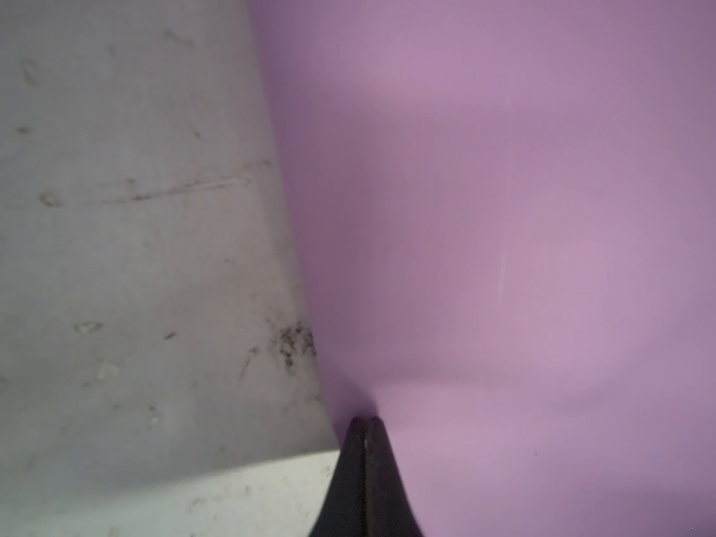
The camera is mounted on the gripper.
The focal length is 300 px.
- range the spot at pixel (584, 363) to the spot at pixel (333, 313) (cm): 7
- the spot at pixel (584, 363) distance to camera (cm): 9
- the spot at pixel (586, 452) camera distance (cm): 10
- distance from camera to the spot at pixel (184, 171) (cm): 7
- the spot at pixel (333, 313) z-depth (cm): 8
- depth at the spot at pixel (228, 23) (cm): 6
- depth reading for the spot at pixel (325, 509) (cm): 6
